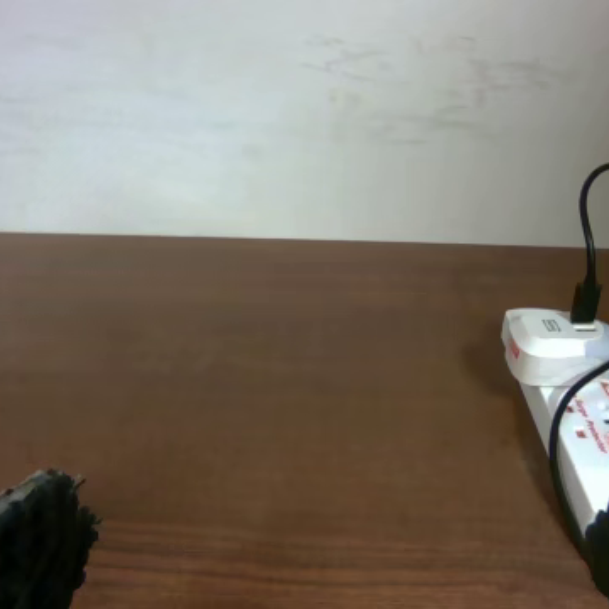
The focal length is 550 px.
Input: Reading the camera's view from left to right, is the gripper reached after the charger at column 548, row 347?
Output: no
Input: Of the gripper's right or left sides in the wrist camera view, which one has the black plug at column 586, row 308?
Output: right
